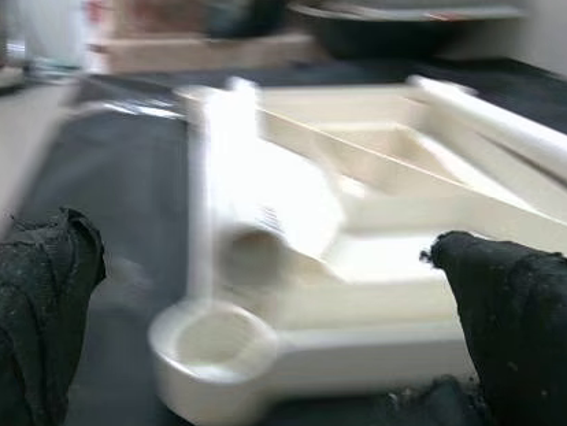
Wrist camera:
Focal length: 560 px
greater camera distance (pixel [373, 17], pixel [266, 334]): pixel [373, 17]
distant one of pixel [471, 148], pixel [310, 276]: pixel [471, 148]
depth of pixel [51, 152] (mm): 635
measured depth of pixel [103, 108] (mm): 780
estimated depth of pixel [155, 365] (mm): 332
